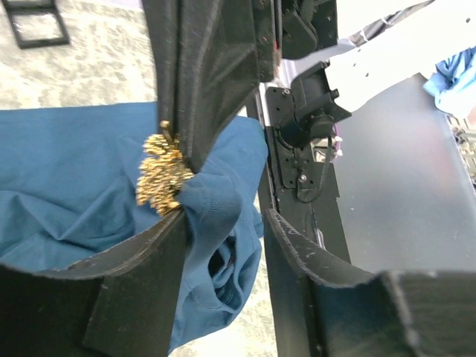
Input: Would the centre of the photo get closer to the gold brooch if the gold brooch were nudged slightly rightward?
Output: Yes
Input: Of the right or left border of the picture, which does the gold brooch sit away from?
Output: Right
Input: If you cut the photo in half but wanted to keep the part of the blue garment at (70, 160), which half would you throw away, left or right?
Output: Right
